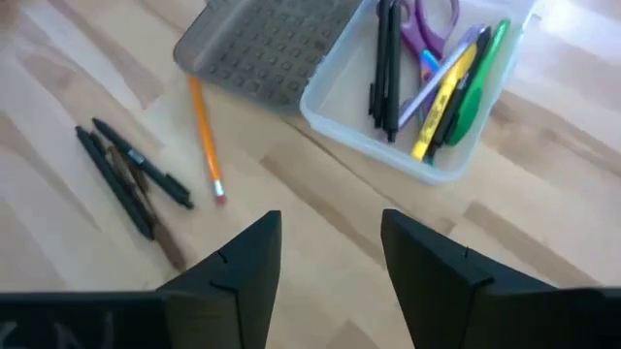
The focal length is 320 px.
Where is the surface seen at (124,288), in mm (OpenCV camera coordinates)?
(-150, 92, 253)

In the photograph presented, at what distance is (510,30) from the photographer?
11.42 inches

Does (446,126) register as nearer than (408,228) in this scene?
No

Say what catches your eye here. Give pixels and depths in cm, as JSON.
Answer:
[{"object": "yellow marker", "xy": [445, 93], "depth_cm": 25.6}, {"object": "pale lilac pen", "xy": [441, 72], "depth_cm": 26.2}, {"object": "thin black pen", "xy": [142, 164], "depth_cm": 28.3}, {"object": "green marker", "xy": [472, 105], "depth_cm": 25.6}, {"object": "brown pencil-like stick", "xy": [148, 210], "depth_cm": 27.1}, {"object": "pink eraser", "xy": [220, 200], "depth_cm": 26.9}]

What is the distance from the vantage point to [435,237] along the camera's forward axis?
83 millimetres

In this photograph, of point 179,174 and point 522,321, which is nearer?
point 522,321

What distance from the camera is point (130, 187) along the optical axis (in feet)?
0.917

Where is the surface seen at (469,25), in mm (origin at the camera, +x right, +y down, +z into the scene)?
(150, -141, 296)

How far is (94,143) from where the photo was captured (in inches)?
11.76

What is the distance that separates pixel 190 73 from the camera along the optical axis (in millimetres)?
311

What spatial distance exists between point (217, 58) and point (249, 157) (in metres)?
0.116

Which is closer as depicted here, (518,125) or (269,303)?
(269,303)

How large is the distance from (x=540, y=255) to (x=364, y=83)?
0.193m

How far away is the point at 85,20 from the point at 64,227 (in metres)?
0.246

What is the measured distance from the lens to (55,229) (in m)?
0.277

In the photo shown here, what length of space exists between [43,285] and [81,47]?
25.3 centimetres

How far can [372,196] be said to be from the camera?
255 mm

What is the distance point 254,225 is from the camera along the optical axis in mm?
91
